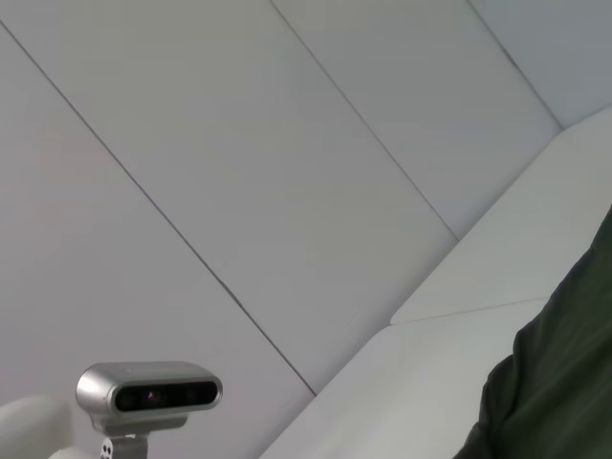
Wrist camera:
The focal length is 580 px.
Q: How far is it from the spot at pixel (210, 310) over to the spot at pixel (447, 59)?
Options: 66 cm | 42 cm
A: 66 cm
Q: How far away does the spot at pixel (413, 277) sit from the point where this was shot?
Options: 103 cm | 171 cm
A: 103 cm
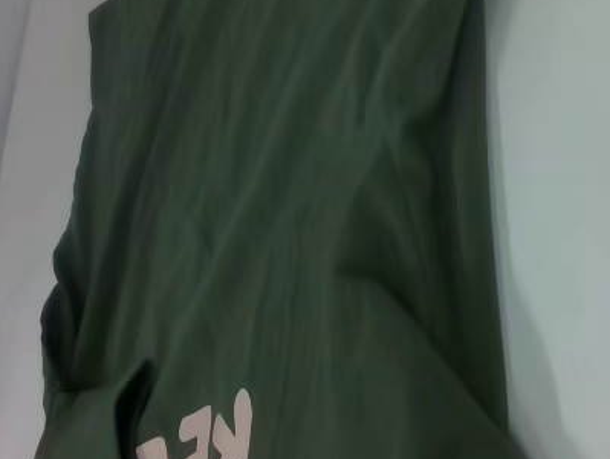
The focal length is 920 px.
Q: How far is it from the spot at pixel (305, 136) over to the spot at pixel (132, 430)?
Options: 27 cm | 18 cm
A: 18 cm
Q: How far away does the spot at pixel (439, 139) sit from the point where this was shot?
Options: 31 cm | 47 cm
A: 31 cm
